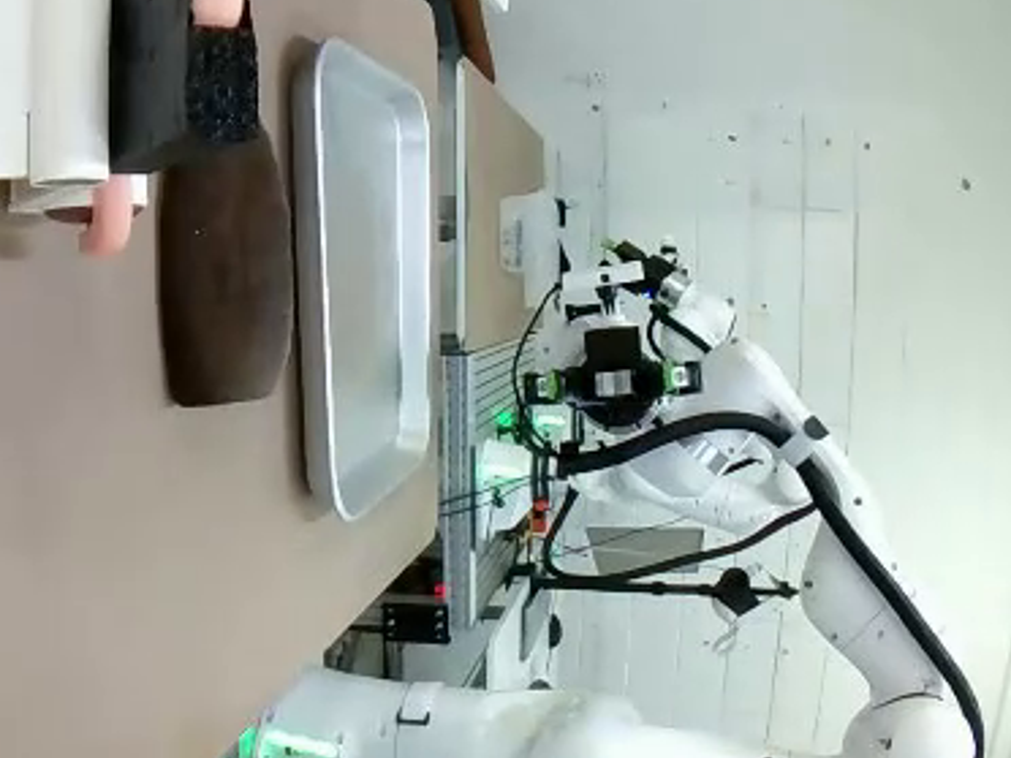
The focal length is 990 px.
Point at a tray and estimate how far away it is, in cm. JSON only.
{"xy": [360, 137], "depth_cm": 79.5}
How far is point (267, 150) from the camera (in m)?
0.573
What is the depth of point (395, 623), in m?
2.198
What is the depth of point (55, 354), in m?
0.422
